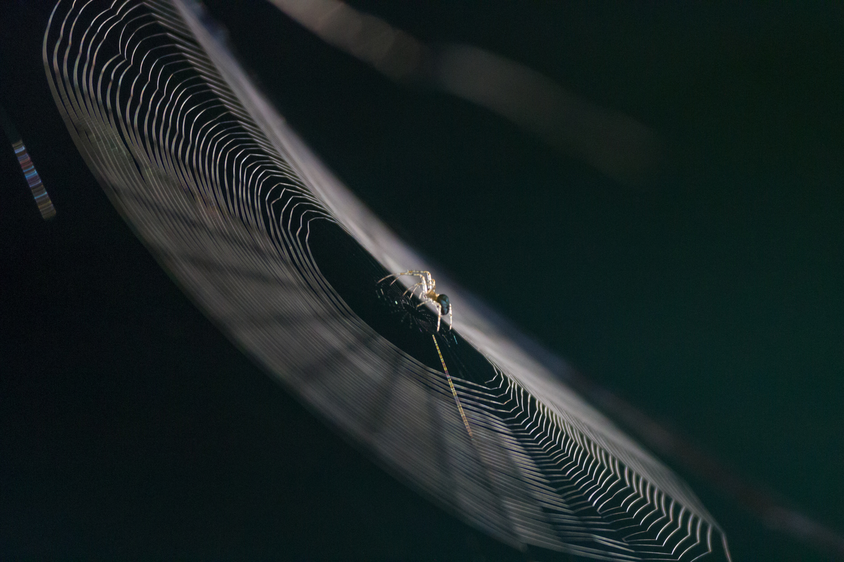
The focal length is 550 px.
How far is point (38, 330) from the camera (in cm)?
8.7
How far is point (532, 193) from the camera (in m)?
0.100
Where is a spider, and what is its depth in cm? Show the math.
Location: (426, 294)
Edge pixels: (401, 272), (452, 317)
Apparent size = √((452 - 401)² + (317 - 272)²) = 68 px
True size ≈ 1.2 cm
Depth = focal length × true size / apparent size = 550 × 1.2 / 68 = 9.7 cm
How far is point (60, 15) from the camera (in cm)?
7.9
